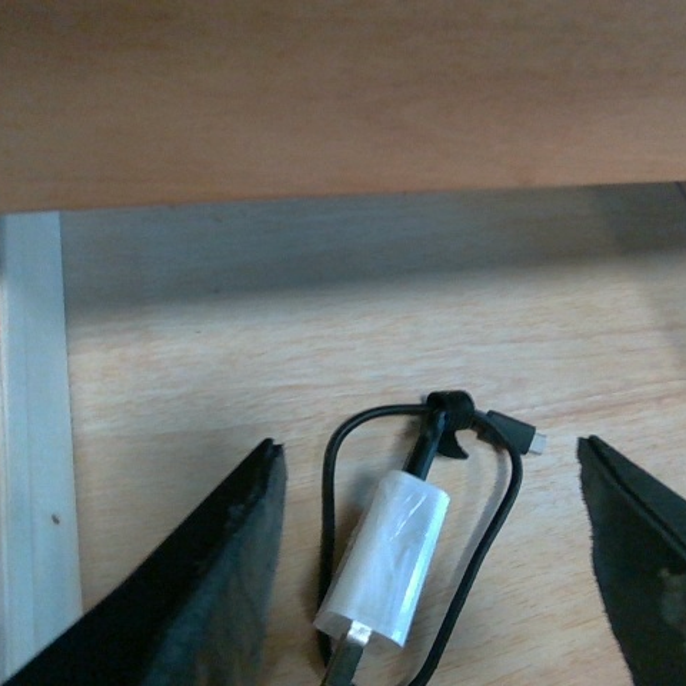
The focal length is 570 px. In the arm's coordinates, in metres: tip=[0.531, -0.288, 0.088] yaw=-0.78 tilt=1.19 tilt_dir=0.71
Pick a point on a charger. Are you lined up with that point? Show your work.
Charger: pixel (385, 559)
Where the gripper would land if lowered straight down: (336, 584)
Offset right in the image ~ 0.013 m
Offset up in the image ~ 0.008 m
Image right, in the arm's axes = (cos(yaw), sin(yaw)) = (cos(-0.78), sin(-0.78)) = (0.711, -0.703)
Image up, in the arm's axes = (-sin(yaw), cos(yaw)) = (0.703, 0.711)
Move = offset right * image right + offset up * image up = 0.013 * (0.711, -0.703) + 0.008 * (0.703, 0.711) = (0.015, -0.003) m
Target = tip + move = (0.531, -0.288) + (0.015, -0.003) = (0.546, -0.291) m
Length of the move = sqrt(0.015**2 + (-0.003)**2) = 0.015 m
Lined up (within 0.02 m)? 0.015 < 0.02, so yes
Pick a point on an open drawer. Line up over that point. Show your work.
Open drawer: pixel (343, 345)
Where the gripper would land if lowered straight down: (336, 584)
Offset right in the image ~ 0.002 m
Offset up in the image ~ 0.107 m
Image right, in the arm's axes = (cos(yaw), sin(yaw)) = (cos(-0.78), sin(-0.78)) = (0.711, -0.703)
Image up, in the arm's axes = (-sin(yaw), cos(yaw)) = (0.703, 0.711)
Move = offset right * image right + offset up * image up = 0.002 * (0.711, -0.703) + 0.107 * (0.703, 0.711) = (0.077, 0.075) m
Target = tip + move = (0.531, -0.288) + (0.077, 0.075) = (0.608, -0.213) m
Length of the move = sqrt(0.077**2 + 0.075**2) = 0.107 m
Lined up before moving (within 0.02 m)? 0.107 >= 0.02, so no
